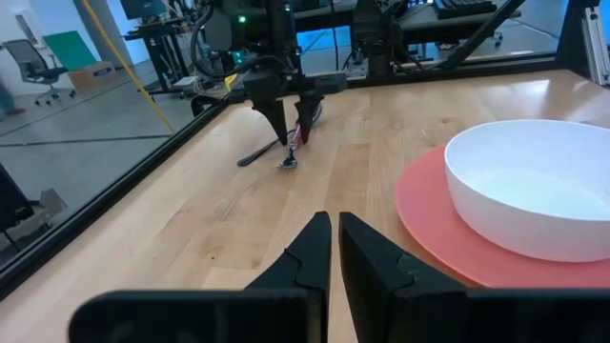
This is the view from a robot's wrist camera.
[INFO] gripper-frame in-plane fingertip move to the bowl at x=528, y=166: 8.8 inches to the right, then 1.8 inches down
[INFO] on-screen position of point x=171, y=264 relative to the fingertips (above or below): below
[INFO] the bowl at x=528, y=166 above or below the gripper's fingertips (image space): above
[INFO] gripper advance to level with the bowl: 8.3 inches
